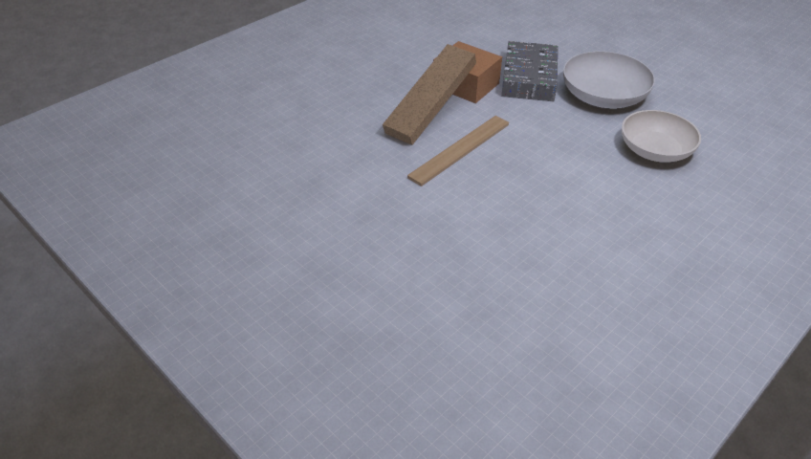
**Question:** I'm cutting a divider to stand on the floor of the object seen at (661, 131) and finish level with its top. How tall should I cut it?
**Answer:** 1.1in.

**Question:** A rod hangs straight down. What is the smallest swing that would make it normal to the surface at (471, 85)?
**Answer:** 90°.

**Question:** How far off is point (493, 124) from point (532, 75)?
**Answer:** 5.5in.

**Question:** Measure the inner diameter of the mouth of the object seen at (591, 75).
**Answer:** 6.0in.

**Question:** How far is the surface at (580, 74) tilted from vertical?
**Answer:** 53°.

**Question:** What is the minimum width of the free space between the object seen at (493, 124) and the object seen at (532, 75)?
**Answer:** 2.7in.

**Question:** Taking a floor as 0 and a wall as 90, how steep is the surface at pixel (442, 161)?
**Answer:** 1°.

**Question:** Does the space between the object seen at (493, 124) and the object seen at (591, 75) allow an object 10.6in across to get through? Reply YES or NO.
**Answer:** NO.

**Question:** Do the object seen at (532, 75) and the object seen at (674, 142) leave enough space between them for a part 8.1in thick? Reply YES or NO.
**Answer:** NO.

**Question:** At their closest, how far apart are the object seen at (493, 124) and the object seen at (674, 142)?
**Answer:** 7.1in.

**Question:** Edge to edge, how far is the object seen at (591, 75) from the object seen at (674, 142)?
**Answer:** 1.2in.

